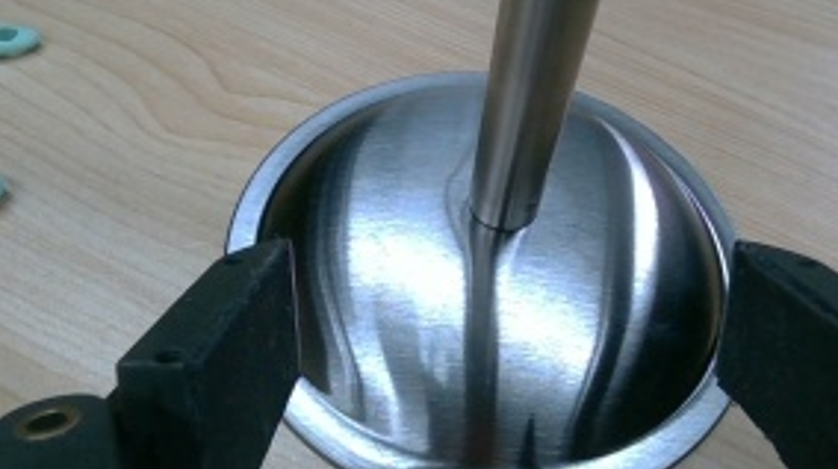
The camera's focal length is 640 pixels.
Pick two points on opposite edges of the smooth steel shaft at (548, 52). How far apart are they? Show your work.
Actual size ≈ 1.7 cm
Edge pixels: (498, 38), (580, 62)
Size in pixels = √((580 − 498)² + (62 − 38)²) = 85 px
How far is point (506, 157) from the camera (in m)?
0.15
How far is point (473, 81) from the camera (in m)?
0.22
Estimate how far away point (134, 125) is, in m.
0.20
